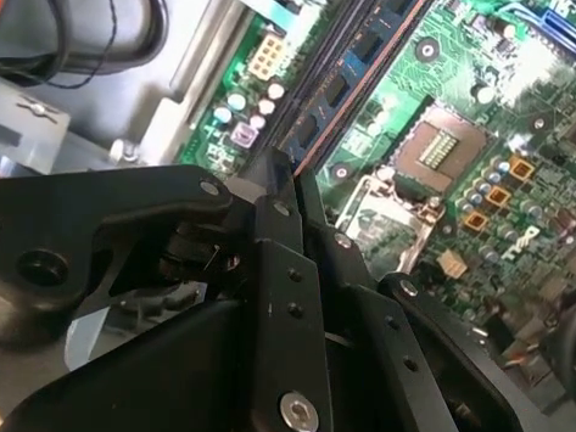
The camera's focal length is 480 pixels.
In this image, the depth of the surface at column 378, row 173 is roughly twenty-six centimetres.
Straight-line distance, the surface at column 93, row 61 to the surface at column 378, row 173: sixteen centimetres.
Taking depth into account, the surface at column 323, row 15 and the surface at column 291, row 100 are four centimetres apart.
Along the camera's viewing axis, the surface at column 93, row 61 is twenty-three centimetres out.
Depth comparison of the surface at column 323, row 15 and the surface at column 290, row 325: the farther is the surface at column 323, row 15.
